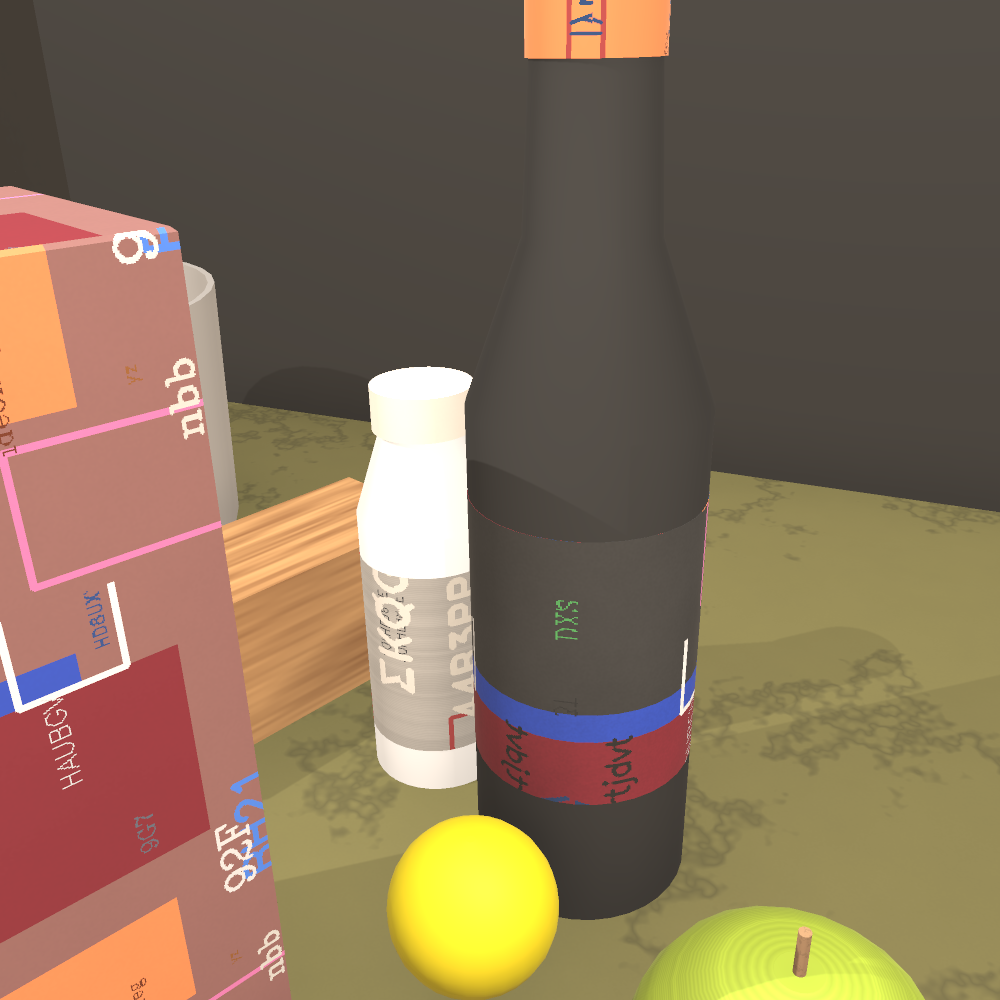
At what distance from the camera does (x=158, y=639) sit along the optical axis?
0.573 ft

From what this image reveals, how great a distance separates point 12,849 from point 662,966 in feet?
0.406

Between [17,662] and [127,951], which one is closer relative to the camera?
[17,662]

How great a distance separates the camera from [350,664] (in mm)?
370

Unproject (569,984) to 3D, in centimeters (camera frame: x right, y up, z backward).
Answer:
(1.8, -12.3, -25.7)

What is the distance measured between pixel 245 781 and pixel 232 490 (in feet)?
1.042

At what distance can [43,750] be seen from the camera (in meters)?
0.166

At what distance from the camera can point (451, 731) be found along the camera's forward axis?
1.036 ft

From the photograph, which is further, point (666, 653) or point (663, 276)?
point (666, 653)

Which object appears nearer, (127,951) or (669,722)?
(127,951)

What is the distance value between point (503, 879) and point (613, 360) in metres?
0.123

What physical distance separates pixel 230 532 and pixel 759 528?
0.252m

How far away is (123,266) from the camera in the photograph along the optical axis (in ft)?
0.496

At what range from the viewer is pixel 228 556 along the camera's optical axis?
0.352 meters

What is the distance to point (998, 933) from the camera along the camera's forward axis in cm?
26.9

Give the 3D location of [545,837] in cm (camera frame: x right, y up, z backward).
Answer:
(1.2, -8.8, -26.7)

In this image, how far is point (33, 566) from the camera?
0.511 feet

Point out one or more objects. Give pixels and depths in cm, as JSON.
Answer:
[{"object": "ball", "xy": [472, 907], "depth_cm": 23.4}]
